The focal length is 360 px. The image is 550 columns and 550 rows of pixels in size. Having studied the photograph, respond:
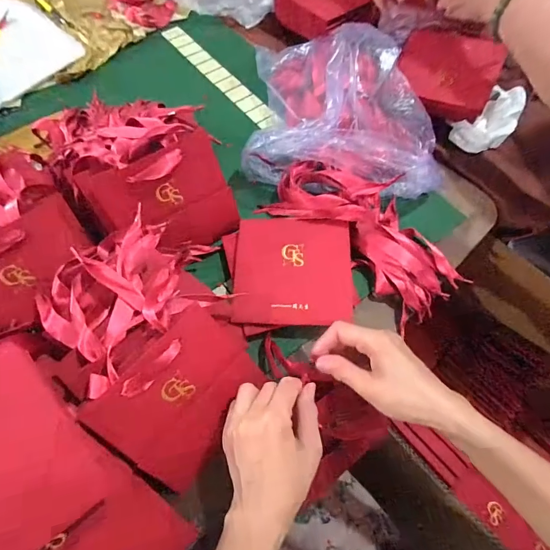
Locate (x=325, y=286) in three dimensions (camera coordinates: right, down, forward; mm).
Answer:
(59, 14, 425)

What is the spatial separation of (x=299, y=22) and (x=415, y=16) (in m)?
0.210

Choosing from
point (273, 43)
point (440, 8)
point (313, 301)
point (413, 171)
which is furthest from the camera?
point (273, 43)

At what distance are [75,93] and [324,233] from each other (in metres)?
0.500

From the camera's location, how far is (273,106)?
594mm

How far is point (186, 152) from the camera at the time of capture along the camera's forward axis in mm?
424

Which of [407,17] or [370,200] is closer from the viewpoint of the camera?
[370,200]

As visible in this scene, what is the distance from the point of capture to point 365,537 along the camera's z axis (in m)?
0.446

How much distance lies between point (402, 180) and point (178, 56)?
0.484 meters

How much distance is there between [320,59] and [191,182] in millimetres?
317

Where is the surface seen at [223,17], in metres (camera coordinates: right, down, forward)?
(-0.101, -0.503, 0.711)

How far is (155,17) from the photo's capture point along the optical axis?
2.291 feet

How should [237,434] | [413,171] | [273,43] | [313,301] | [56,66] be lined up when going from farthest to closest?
[273,43]
[56,66]
[413,171]
[313,301]
[237,434]

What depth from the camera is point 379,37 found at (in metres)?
0.549

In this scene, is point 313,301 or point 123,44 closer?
point 313,301

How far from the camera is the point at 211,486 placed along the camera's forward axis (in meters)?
0.366

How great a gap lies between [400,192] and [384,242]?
6.6 cm

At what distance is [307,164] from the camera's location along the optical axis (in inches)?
20.17

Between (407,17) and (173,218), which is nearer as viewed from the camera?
(173,218)

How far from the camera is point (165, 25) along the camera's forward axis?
0.698 metres

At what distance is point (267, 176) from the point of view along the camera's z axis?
0.524 metres

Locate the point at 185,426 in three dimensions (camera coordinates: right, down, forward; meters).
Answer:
(-0.089, 0.150, 0.360)

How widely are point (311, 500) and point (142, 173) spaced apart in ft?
1.430
